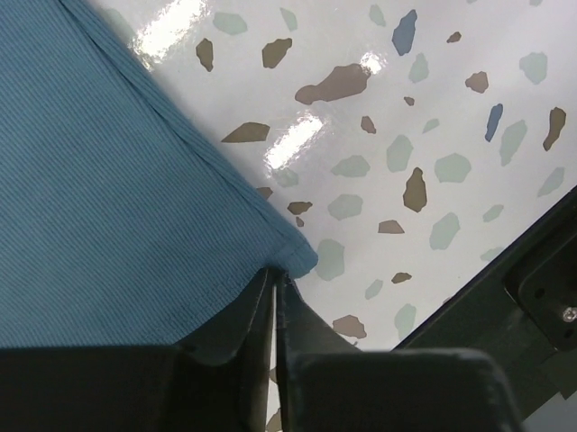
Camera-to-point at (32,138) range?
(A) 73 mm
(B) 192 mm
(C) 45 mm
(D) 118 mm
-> D
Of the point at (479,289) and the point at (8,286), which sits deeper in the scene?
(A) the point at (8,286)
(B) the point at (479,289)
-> B
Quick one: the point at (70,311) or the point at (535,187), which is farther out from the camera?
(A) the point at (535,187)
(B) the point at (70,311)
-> A
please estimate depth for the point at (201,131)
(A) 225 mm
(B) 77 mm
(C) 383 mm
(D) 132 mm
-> D
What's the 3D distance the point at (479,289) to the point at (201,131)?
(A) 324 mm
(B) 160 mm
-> B
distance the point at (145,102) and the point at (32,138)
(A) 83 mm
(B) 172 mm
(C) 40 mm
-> C
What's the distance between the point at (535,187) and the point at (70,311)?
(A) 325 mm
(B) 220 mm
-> B
